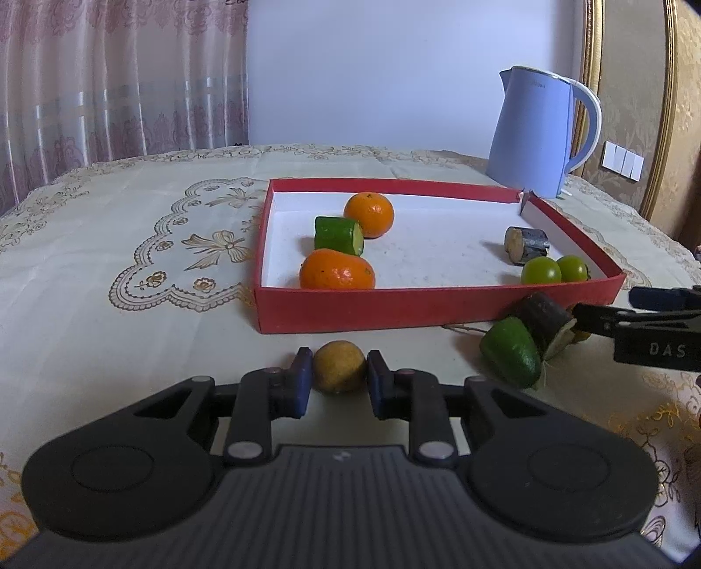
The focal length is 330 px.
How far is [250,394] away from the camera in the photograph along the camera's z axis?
8.5 centimetres

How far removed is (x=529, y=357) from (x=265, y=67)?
132.6 centimetres

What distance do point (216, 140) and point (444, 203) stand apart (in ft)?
3.636

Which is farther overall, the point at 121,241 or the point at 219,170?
the point at 219,170

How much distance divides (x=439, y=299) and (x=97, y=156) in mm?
959

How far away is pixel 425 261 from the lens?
264 mm

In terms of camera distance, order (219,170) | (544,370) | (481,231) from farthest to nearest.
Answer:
(219,170), (481,231), (544,370)

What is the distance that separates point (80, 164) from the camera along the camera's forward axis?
607mm

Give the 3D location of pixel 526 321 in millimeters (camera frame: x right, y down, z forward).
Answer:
(114, 27, 177)

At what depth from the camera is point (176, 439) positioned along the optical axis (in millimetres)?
59

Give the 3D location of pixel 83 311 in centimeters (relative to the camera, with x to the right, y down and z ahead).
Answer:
(-18.8, 2.5, 18.3)

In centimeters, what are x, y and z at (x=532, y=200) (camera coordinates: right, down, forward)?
(24.2, -9.9, 35.5)

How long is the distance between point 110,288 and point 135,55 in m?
0.863

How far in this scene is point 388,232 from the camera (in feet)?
0.992

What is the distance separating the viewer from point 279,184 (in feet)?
1.043

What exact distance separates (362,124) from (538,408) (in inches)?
47.13

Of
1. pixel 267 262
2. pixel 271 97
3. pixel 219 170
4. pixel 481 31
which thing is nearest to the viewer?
pixel 267 262

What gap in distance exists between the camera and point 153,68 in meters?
0.704

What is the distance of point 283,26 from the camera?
0.955 meters

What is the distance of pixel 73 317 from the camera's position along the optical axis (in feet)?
0.576

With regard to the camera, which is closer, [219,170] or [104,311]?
[104,311]

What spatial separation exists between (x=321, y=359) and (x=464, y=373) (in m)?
0.084

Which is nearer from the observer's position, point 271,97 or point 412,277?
point 412,277
